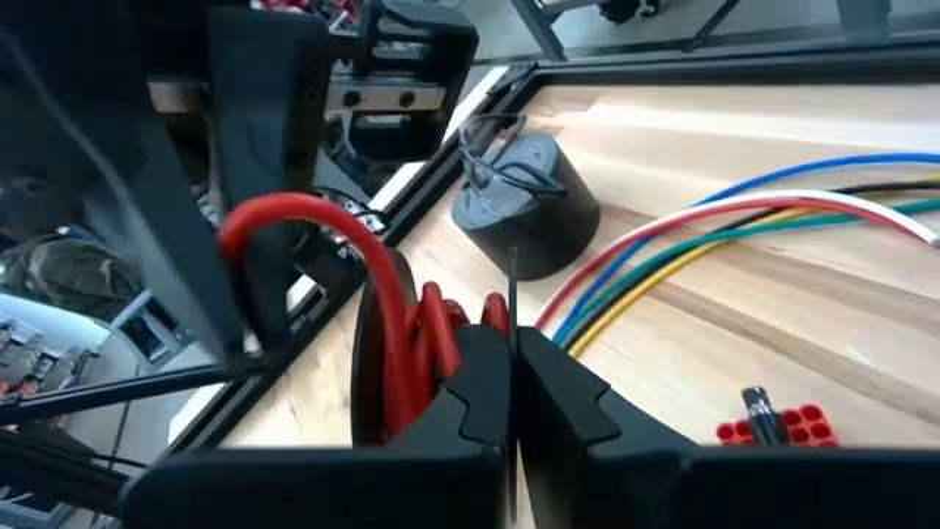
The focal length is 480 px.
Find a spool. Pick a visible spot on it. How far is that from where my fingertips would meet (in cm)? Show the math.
Where the fingertips would meet: pixel (514, 342), depth ~ 10.9 cm
Spool: pixel (507, 215), depth ~ 35.2 cm
Forward = object depth - fingertip depth = 35.2 - 10.9 = 24.3 cm
Right of the fingertips ~ 1.8 cm
Down from the fingertips ~ -5.2 cm
Straight-line distance = sqrt(forward**2 + right**2 + down**2) = sqrt(24.3**2 + 1.8**2 + (-5.2)**2) = 24.9 cm
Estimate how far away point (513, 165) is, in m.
0.377
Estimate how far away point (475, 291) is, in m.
0.447
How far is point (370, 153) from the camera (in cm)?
17.6
